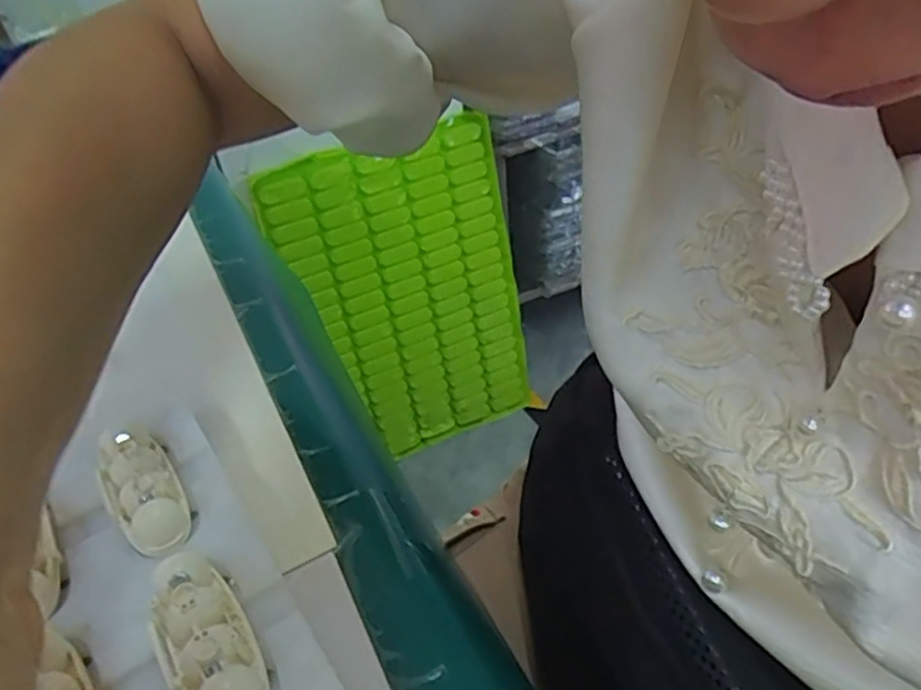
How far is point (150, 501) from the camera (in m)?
0.252
